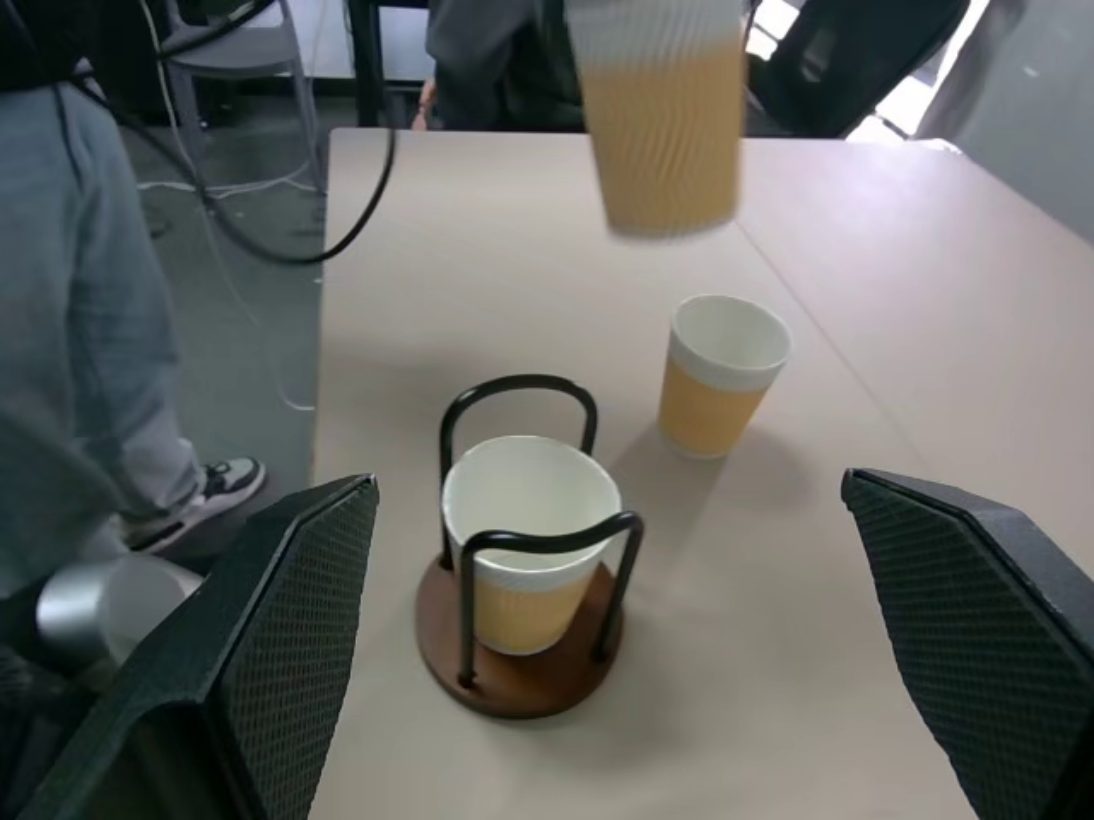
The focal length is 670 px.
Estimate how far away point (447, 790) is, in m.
0.281
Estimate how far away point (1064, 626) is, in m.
0.063
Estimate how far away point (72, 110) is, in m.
0.631
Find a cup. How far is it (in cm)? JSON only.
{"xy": [730, 345], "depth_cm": 42.7}
